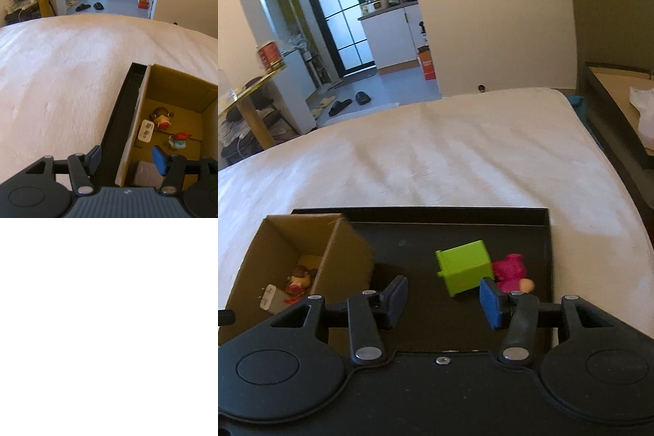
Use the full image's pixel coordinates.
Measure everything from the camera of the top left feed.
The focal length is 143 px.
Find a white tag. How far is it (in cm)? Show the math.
Location: (146, 130)
Opposite edges: (143, 141), (149, 120)
Apparent size = √((149 − 143)² + (141 − 120)²) = 22 px
Physical size ≈ 3.6 cm
Distance = focal length × physical size ÷ apparent size = 143 × 3.6 ÷ 22 = 23.4 cm
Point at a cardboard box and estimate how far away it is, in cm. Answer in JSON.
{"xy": [217, 120], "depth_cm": 22.6}
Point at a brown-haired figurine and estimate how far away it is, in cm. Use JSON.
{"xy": [160, 118], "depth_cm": 25.4}
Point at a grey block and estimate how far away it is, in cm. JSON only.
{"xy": [148, 173], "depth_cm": 19.2}
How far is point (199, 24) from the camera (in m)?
1.240
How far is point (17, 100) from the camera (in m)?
0.287
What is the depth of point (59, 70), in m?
0.344
